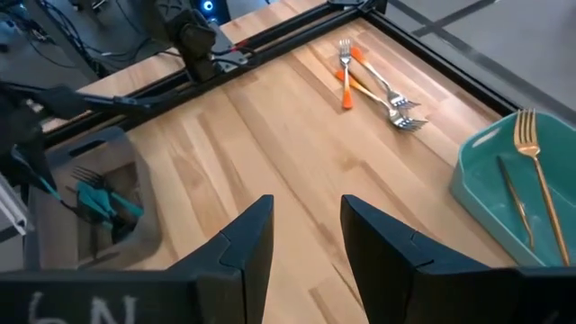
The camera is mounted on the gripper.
Input: Reading this image like a line of English text, which would you reach first, the fork at (525,127) or the teal handle at (132,208)?
Output: the teal handle
Input: If someone at the camera is told to take the rightmost of the two, which do they pick, the fork at (525,127) or the teal handle at (132,208)?
Output: the fork
Input: If a loop walks image rows from top to bottom, which of the fork at (525,127) or the teal handle at (132,208) does it hit first?
Output: the fork
